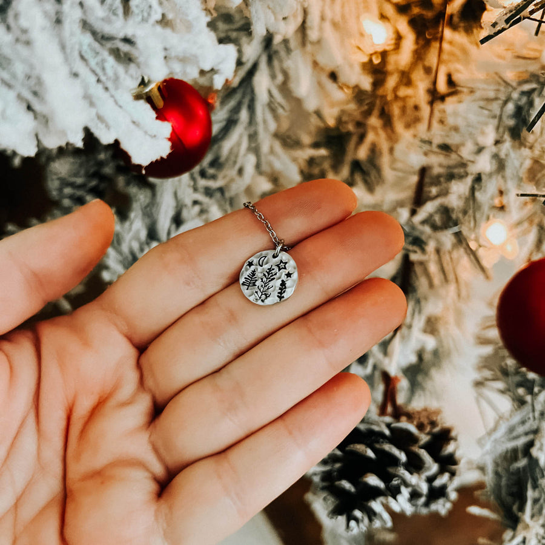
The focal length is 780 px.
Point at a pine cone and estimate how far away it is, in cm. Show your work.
Position in the image: (390, 469)
Endpoints: (325, 495), (455, 444)
Size in the image = √((455 − 325)² + (495 − 444)²) = 140 px
Physical size ≈ 5.0 cm
Depth = focal length × physical size / size in the image = 780 × 5.0 / 140 = 27.9 cm
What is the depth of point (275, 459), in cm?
23.8
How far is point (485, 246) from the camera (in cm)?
28.6
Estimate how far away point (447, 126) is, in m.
0.289
